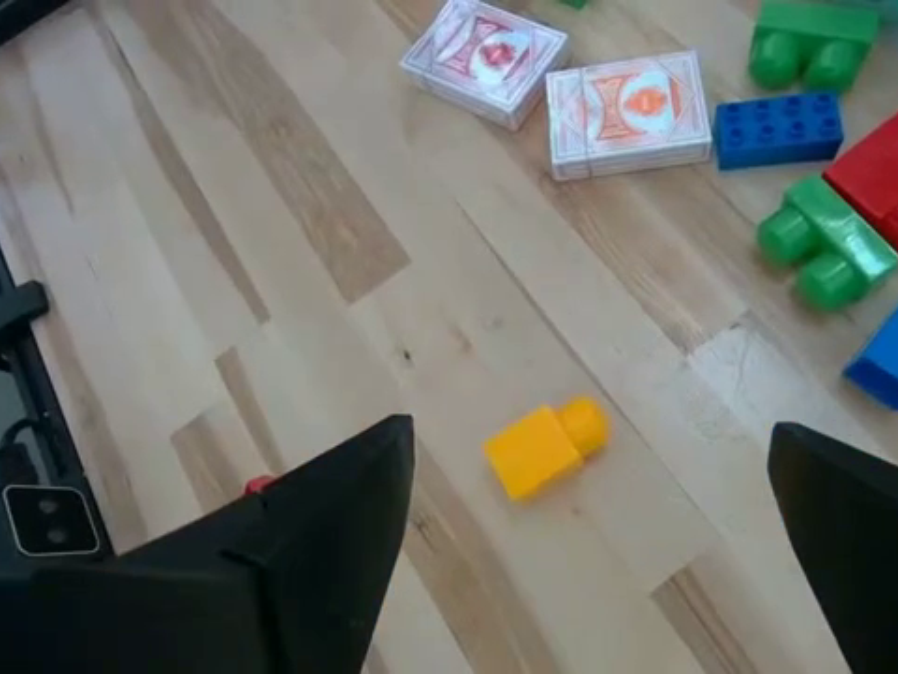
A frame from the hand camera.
Held up as a printed transparency and seen from its reverse side, which side of the blue brick near (779, 130) would the yellow brick near (545, 450) be on, left or right?
=> right
Seen from the camera, does reaching the blue brick near (779, 130) from its left put the hand between the yellow brick near (545, 450) and the blue brick near (779, 130)?
=> yes
If the robot collected items in top-down order as shown in the photo, which of the yellow brick near (545, 450) or the blue brick near (779, 130) would be collected earlier?
=> the blue brick
